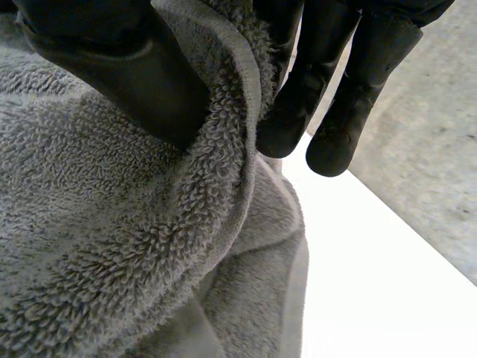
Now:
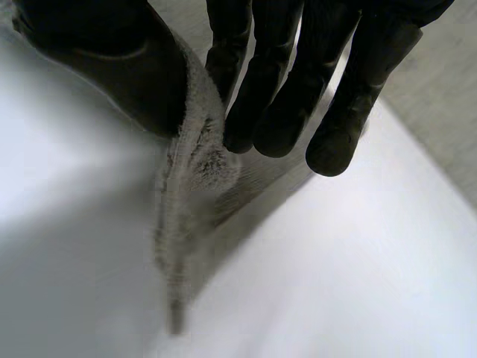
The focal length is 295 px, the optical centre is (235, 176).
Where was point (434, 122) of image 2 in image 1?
out of view
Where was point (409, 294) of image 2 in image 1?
out of view
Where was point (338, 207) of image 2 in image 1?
out of view
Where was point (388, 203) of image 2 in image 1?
out of view
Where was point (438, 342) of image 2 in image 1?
out of view
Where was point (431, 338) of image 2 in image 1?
out of view
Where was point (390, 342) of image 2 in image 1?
out of view
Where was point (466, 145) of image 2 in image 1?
out of view
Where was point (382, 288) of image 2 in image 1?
out of view
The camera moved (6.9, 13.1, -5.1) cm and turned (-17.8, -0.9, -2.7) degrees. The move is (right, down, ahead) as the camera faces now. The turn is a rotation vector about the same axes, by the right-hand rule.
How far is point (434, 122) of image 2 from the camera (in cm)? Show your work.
Same point in image 1: out of view, so can't triangulate
Depth: about 51.7 cm
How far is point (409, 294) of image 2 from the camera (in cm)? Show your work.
Same point in image 1: out of view, so can't triangulate
Depth: about 26.8 cm
